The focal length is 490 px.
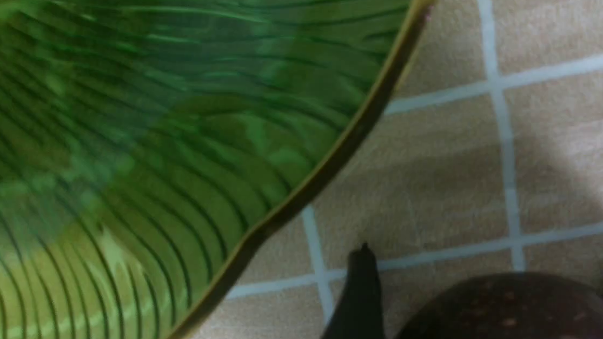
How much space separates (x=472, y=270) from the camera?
0.413ft

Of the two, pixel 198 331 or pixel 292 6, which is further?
pixel 198 331

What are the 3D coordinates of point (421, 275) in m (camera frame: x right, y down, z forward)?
(0.031, 0.027, 0.126)

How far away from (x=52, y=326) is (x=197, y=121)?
0.219ft

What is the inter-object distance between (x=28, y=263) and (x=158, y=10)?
72 millimetres

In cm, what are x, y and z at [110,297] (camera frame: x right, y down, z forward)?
(-4.9, 3.3, 12.7)

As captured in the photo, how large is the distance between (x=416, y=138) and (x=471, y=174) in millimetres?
16

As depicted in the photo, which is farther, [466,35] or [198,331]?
[198,331]

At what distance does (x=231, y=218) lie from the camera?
0.397 feet

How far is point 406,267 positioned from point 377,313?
0.040m

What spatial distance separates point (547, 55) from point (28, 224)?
0.131 m

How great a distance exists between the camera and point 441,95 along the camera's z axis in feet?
0.382

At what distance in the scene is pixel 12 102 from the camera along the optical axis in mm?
118

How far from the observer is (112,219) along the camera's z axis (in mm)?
122

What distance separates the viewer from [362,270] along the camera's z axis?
0.101 meters

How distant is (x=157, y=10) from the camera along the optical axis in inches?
4.49

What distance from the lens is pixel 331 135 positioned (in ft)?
0.383

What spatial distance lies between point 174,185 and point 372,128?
50 mm

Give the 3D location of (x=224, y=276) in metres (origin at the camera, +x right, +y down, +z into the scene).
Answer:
(-0.020, 0.028, 0.128)

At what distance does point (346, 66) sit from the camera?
0.113 m
